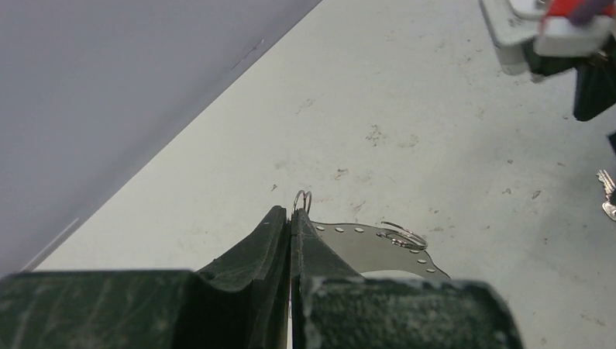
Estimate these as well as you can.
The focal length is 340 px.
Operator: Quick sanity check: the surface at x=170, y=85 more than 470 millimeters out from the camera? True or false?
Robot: true
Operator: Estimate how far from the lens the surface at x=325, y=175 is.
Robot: 44.0 centimeters
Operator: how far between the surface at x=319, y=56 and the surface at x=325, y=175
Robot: 27.3 centimeters
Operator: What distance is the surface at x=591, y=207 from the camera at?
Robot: 30.0 centimeters
